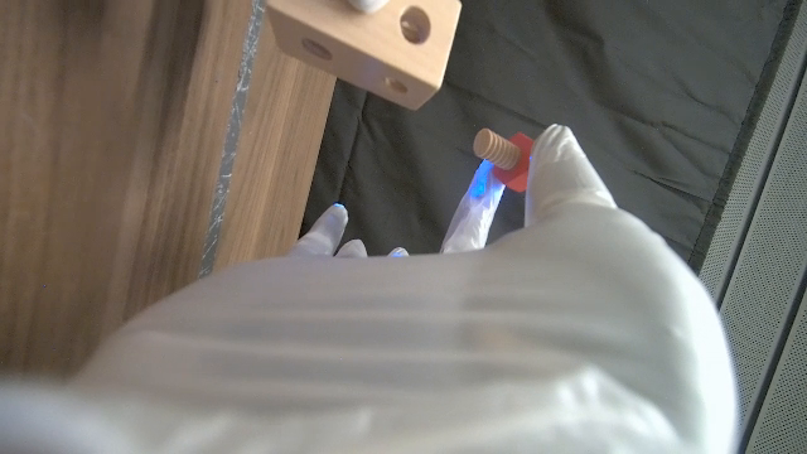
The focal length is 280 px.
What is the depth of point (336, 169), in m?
0.49
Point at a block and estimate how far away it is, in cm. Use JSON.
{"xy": [367, 44], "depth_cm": 9.2}
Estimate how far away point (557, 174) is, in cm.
9.4
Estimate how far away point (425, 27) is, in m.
0.10
